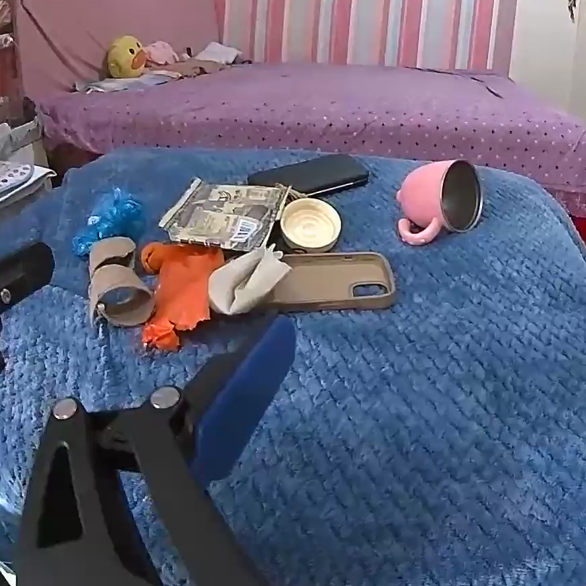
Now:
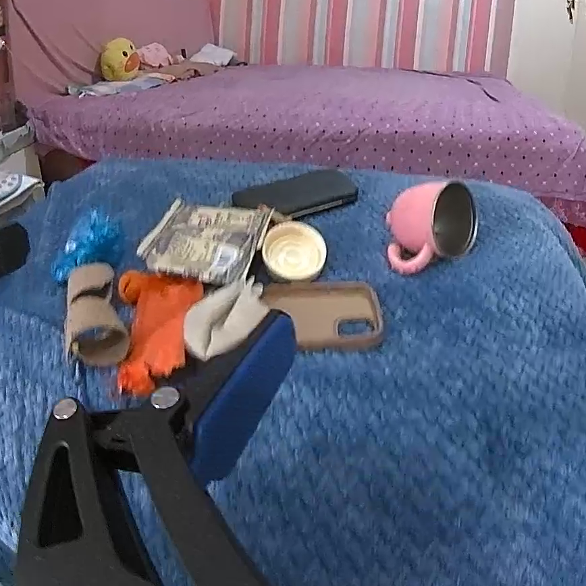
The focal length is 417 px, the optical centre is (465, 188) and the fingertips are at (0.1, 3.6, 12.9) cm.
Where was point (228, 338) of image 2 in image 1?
[250, 296]
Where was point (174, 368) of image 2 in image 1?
[199, 322]
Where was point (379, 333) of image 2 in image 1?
[392, 295]
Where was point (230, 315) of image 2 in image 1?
[252, 277]
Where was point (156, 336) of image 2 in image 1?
[180, 298]
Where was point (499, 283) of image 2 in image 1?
[504, 254]
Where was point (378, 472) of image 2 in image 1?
[392, 417]
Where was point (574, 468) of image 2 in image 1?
[575, 412]
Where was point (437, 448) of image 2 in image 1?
[447, 395]
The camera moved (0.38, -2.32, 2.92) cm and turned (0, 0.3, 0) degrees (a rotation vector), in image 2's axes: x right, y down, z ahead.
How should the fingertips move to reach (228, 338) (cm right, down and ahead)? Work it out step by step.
Same point in image 1: (250, 296)
Lens distortion: too large to triangulate
Depth ≈ 23.1 cm
Right of the camera ≈ -15.7 cm
Down from the camera ≈ 10.0 cm
From the fingertips = (right, down, depth) - fingertips = (-15.7, 10.0, 23.1) - (0.1, 3.6, 12.9) = (-15.8, 6.4, 10.2) cm
If I closed now, would that point be between the fingertips? no
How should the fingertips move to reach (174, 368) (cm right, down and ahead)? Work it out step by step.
Same point in image 1: (199, 322)
Lens distortion: too large to triangulate
Depth ≈ 20.1 cm
Right of the camera ≈ -18.7 cm
Down from the camera ≈ 11.6 cm
From the fingertips = (right, down, depth) - fingertips = (-18.7, 11.6, 20.1) - (0.1, 3.6, 12.9) = (-18.8, 8.0, 7.2) cm
If I closed now, would that point be between the fingertips? no
